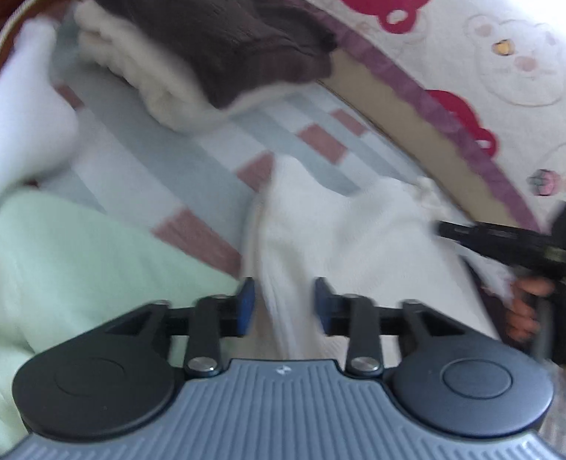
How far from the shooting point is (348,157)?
1.196 ft

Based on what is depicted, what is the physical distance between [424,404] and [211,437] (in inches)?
1.71

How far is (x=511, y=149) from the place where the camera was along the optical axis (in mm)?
375

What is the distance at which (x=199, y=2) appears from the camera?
0.549 feet

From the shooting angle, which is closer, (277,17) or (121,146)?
(121,146)

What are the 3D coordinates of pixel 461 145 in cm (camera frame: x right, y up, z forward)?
(34.4, 16.3, 43.4)

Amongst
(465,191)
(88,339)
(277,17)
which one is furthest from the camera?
(465,191)

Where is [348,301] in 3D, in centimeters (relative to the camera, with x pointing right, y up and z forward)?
(2.7, -2.9, 10.8)

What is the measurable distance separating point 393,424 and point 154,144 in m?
0.267

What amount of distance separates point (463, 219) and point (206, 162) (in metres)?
0.492

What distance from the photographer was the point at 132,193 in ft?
0.648

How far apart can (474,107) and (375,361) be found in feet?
1.719

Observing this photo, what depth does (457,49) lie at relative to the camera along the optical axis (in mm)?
343

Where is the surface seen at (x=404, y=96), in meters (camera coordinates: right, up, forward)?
(0.233, 0.257, 0.451)

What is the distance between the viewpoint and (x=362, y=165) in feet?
1.224

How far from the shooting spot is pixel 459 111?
0.404 metres

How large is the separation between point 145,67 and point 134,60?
25 mm

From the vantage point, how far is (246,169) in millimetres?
262

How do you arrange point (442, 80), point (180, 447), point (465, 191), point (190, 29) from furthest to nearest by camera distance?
point (465, 191) → point (442, 80) → point (190, 29) → point (180, 447)

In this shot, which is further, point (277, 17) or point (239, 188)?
point (277, 17)

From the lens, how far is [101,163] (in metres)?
0.198

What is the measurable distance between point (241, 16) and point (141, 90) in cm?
13.6

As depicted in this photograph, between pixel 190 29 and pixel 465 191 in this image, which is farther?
pixel 465 191
